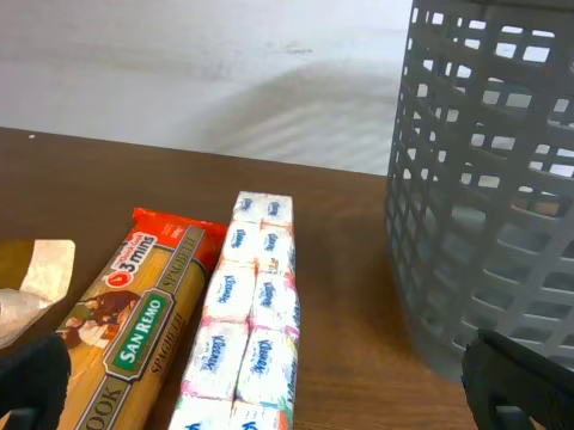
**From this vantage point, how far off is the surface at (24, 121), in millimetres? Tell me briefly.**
From where the picture was taken, the surface at (24, 121) is about 631mm away.

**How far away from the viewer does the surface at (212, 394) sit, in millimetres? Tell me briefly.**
The depth of the surface at (212, 394) is 187mm.

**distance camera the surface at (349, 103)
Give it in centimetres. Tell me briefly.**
In this image, the depth of the surface at (349, 103) is roughly 57.1cm.

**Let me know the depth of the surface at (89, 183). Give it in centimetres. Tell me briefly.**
The camera is separated from the surface at (89, 183) by 50.2cm.

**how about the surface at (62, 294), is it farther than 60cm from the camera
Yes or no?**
no

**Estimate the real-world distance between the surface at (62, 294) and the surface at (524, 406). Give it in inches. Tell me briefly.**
The actual distance between the surface at (62, 294) and the surface at (524, 406) is close to 12.3in.

